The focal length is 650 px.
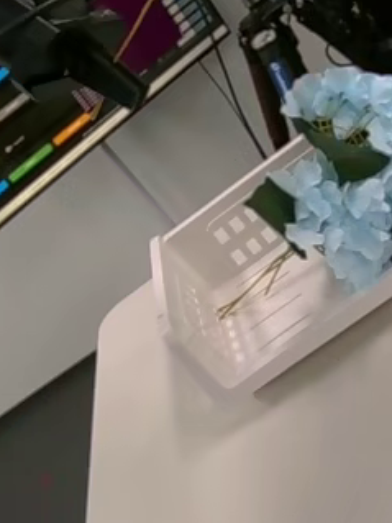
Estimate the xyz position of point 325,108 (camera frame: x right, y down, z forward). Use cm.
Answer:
(14.4, -16.9, 70.5)

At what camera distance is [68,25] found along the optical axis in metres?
0.50

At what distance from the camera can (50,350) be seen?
2793 mm

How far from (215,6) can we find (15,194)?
36.32 inches

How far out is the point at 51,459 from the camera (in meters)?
2.41

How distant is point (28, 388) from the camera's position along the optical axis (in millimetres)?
2873

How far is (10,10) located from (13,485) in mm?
2251

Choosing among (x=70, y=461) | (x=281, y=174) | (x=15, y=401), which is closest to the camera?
(x=281, y=174)

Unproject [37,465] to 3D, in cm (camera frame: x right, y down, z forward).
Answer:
(-58.6, 75.5, 244.5)

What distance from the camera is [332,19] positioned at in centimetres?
106.6

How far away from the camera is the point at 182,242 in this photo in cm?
85.3

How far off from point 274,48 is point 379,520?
0.83 meters

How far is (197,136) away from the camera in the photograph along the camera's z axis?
2.43 meters

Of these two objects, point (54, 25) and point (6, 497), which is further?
point (6, 497)

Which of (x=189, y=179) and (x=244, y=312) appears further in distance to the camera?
(x=189, y=179)

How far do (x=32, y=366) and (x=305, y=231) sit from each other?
240.7cm

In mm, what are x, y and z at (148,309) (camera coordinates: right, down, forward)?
(-72, 73, 1006)

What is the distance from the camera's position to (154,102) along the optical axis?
2348 mm

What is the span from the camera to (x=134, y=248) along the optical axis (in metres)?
2.63

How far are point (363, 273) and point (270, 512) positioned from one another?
23.8 cm

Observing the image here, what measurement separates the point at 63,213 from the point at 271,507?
208.4 centimetres

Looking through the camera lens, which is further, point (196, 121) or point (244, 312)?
point (196, 121)

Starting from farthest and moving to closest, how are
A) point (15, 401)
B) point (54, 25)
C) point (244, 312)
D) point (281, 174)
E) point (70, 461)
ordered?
point (15, 401), point (70, 461), point (244, 312), point (281, 174), point (54, 25)
